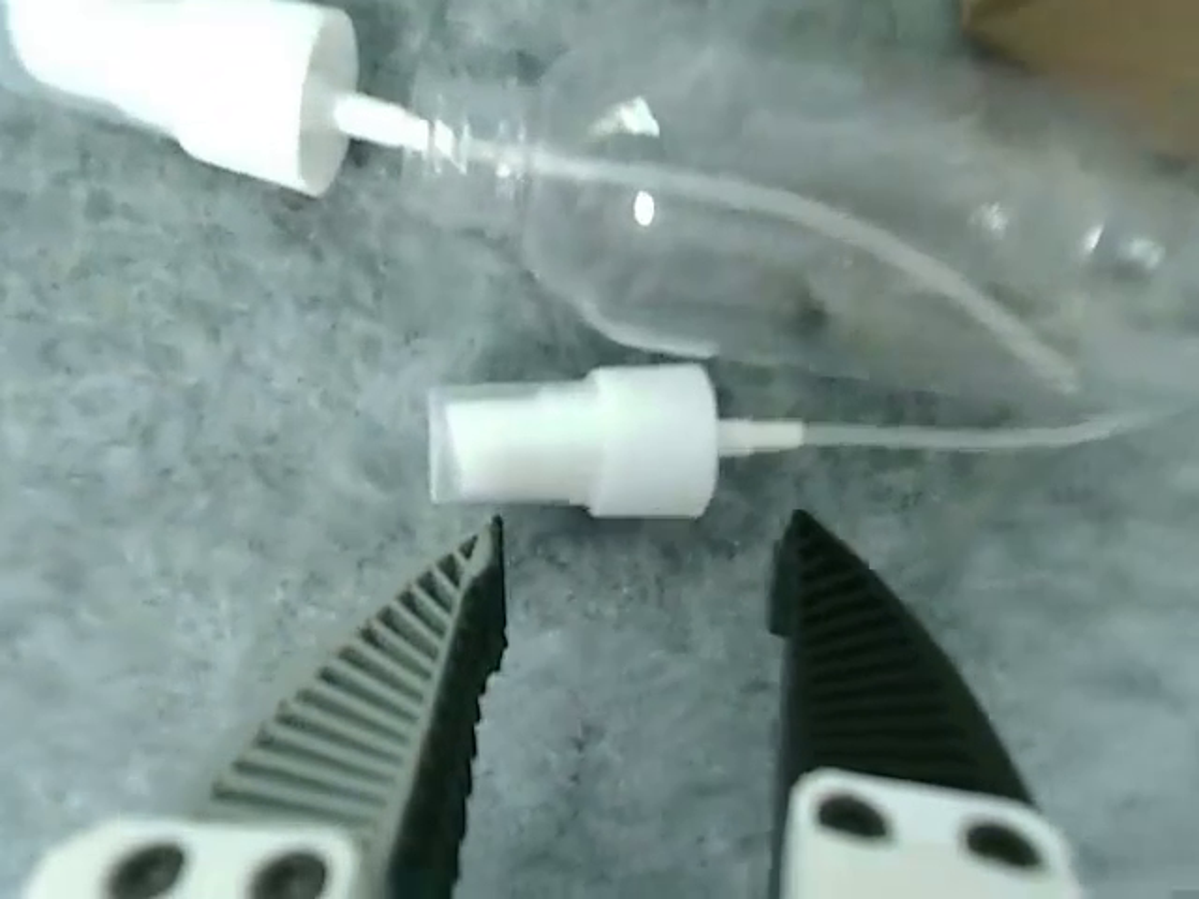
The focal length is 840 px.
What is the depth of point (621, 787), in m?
0.15
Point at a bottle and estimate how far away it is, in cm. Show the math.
Position in the image: (892, 223)
Edges: (784, 364), (827, 56)
Apparent size = √((827 − 784)² + (364 − 56)²) = 311 px
True size ≈ 4.4 cm
Depth = focal length × true size ÷ apparent size = 840 × 4.4 ÷ 311 = 11.9 cm
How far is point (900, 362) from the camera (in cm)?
13.3
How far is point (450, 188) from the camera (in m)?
0.12
